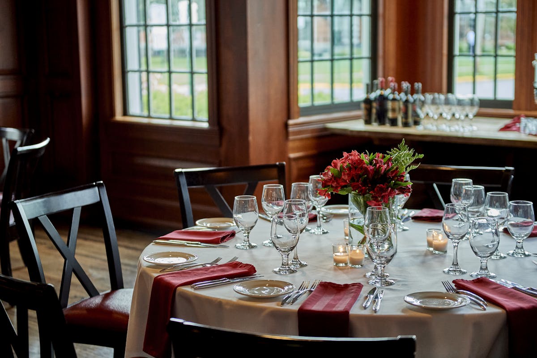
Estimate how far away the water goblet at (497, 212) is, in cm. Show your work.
Opposite edges: (496, 191), (496, 259)
True span ≈ 22.0 cm
Span in the image = 259 - 191 = 68 px
Focal length ≈ 680 px
Depth = focal length · true span / span in the image = 680 · 22.0 / 68 = 220.0 cm
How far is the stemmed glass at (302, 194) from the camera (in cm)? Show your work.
Opposite edges: (302, 182), (309, 213)
True span ≈ 11.5 cm
Span in the image = √((309 - 302)² + (213 - 182)²) = 32 px
Depth = focal length · true span / span in the image = 680 · 11.5 / 32 = 244.4 cm
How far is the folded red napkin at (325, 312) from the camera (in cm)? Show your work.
Opposite edges: (298, 335), (362, 285)
True span ≈ 19.3 cm
Span in the image = √((362 - 298)² + (335 - 285)²) = 81 px
Depth = focal length · true span / span in the image = 680 · 19.3 / 81 = 162.0 cm
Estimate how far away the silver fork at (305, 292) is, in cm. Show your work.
Opposite edges: (289, 304), (320, 281)
True span ≈ 10.1 cm
Span in the image = √((320 - 289)² + (304 - 281)²) = 39 px
Depth = focal length · true span / span in the image = 680 · 10.1 / 39 = 176.1 cm
